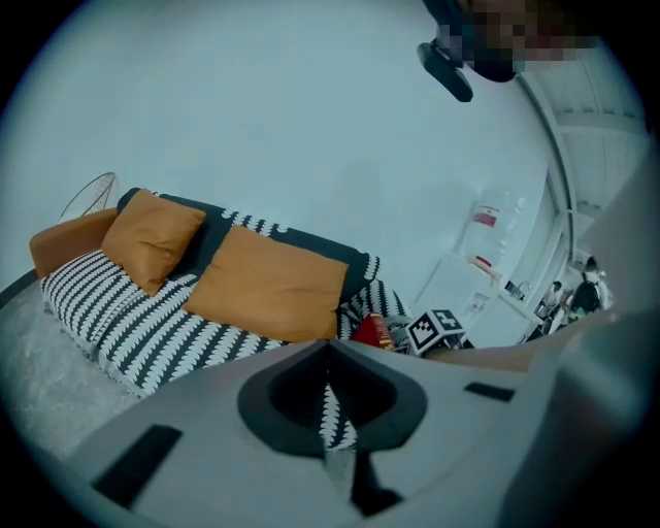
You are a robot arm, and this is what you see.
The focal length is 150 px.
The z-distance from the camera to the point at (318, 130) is 54cm.
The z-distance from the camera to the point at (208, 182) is 57cm.
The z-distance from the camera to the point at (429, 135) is 57cm.
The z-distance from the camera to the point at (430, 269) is 86cm.
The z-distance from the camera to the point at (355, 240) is 75cm.
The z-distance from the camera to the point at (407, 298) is 92cm.
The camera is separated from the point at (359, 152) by 59cm.
